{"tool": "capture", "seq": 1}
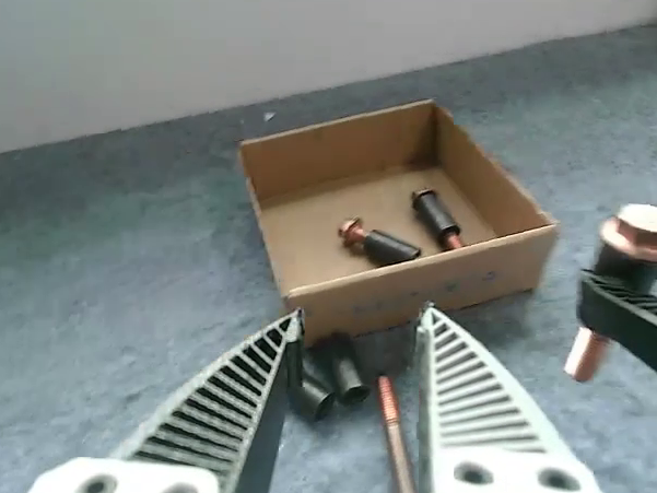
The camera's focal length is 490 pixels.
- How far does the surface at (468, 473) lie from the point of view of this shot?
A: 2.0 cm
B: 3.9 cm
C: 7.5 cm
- C
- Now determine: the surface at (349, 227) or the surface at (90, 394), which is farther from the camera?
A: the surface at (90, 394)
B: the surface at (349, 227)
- B
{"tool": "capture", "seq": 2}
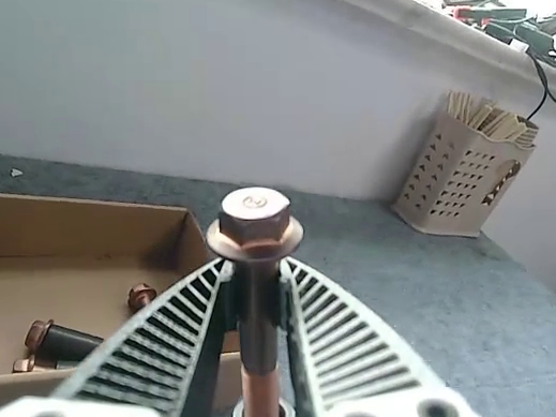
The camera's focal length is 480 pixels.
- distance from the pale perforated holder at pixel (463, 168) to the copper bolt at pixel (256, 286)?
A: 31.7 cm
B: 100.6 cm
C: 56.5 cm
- C
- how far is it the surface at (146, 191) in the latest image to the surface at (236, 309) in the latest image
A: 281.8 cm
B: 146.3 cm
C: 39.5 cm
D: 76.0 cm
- C
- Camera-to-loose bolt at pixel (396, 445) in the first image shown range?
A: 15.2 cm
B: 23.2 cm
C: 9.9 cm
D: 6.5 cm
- B
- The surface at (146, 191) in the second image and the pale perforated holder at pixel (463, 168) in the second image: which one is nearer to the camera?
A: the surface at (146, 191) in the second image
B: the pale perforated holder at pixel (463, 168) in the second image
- A
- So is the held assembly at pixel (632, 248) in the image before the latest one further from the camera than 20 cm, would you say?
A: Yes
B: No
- B
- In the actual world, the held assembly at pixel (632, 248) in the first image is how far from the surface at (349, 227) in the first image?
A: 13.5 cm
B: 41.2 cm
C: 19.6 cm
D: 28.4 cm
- C
